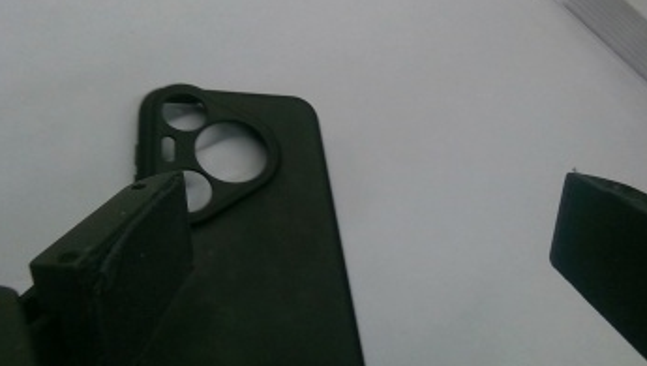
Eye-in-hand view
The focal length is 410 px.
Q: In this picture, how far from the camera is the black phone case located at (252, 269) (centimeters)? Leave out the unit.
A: 15.1
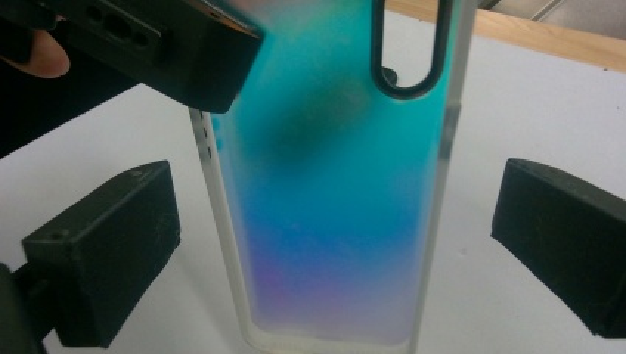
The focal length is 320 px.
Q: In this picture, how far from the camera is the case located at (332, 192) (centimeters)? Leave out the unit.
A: 8.8
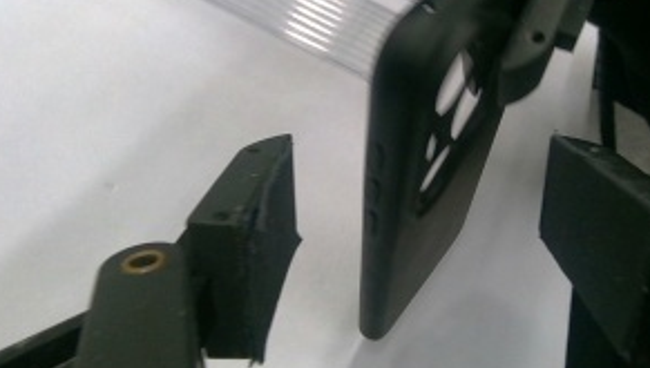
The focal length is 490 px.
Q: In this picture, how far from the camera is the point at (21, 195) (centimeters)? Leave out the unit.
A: 23.5
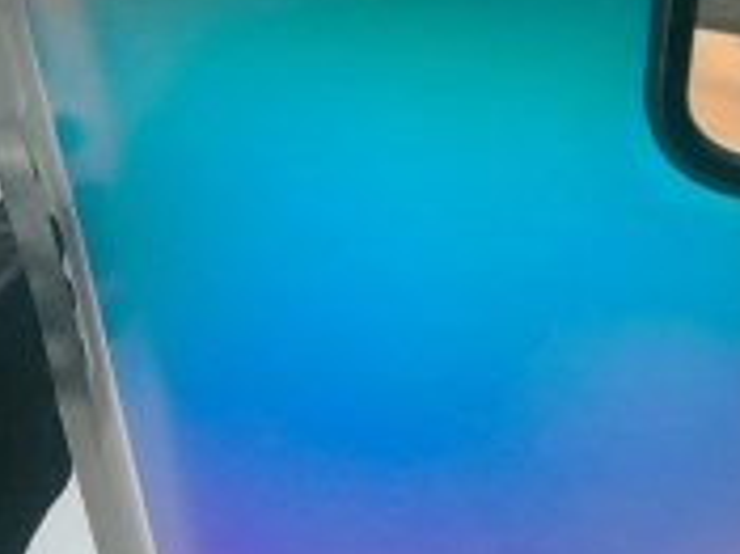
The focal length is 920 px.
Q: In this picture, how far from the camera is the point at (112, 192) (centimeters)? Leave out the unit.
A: 7.1
